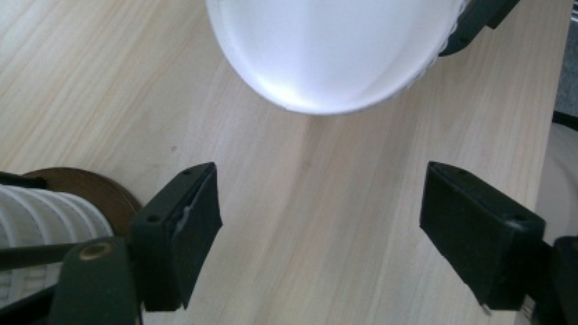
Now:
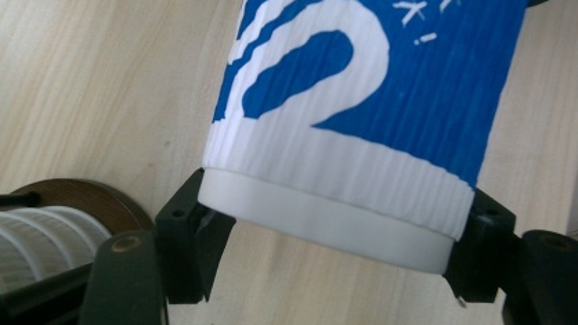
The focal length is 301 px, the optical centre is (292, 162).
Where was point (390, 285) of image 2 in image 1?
[366, 301]
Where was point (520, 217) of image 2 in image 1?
hidden
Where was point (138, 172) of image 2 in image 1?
[143, 171]
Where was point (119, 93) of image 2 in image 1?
[136, 98]
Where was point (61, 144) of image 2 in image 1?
[74, 137]
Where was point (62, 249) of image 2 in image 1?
[69, 227]
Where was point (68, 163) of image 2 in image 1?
[77, 156]
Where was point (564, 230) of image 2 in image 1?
hidden
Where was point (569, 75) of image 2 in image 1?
[527, 129]
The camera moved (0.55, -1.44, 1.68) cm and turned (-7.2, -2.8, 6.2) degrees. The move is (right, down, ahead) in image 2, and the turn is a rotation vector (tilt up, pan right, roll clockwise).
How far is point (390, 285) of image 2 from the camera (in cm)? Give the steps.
In image 1: (366, 301)
Lens distortion: small
Corrected for the turn = (366, 301) rotated by (7.2, 2.8, -6.2) degrees = (390, 250)
Shift in y = 250 - 285 = -35 px
Pixels from centre = 250 - 162 = 88 px
Depth = (focal length * move down - pixels from centre * move ahead) / shift = (301 * (-1.44) - 88 * 1.68) / (-35) = (-433.44 - 147.84) / (-35) = -581.28 / (-35) = 16.6 cm
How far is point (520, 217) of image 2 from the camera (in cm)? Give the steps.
In image 1: hidden, so can't triangulate
Estimated depth ~ 16.9 cm
